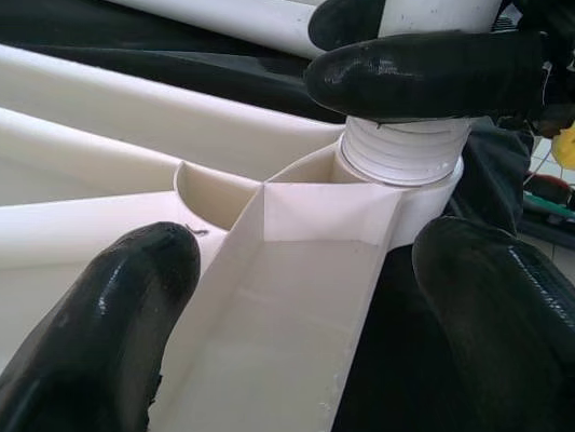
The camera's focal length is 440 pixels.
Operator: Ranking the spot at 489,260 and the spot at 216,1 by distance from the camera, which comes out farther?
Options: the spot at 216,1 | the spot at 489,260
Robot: the spot at 216,1
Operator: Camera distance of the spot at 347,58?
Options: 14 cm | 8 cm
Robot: 14 cm
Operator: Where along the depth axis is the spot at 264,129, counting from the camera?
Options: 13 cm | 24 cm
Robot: 24 cm
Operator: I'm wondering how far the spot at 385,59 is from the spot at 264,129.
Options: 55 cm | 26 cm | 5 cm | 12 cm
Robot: 12 cm
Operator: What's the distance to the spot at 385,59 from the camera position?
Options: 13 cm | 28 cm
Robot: 13 cm
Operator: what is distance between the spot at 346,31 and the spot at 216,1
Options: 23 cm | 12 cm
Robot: 23 cm
